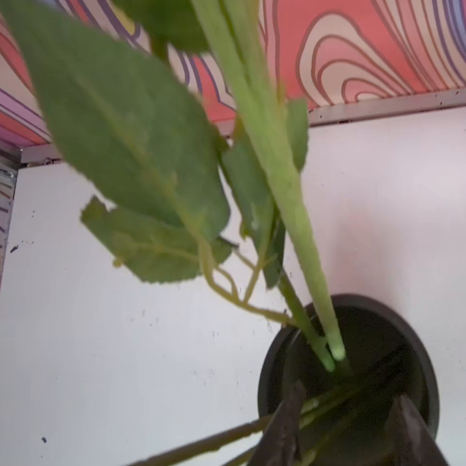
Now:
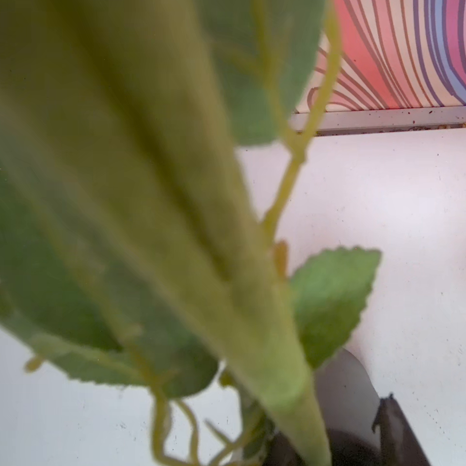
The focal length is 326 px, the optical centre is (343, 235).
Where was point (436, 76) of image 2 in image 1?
[459, 57]
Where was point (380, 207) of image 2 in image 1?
[410, 181]
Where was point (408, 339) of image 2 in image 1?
[441, 300]
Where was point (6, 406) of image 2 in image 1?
[104, 355]
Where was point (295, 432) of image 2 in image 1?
moved
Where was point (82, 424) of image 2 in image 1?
[162, 371]
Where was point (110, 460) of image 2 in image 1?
[184, 401]
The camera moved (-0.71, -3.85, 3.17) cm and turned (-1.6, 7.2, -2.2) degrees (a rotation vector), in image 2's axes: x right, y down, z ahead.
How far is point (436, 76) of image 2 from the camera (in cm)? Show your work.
Match in image 1: (459, 57)
Lens distortion: small, but non-square pixels can throw off triangulation
Depth by eye ~ 34.4 cm
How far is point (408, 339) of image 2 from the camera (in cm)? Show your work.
Match in image 1: (441, 300)
Lens distortion: small, but non-square pixels can throw off triangulation
Depth by eye ~ 31.4 cm
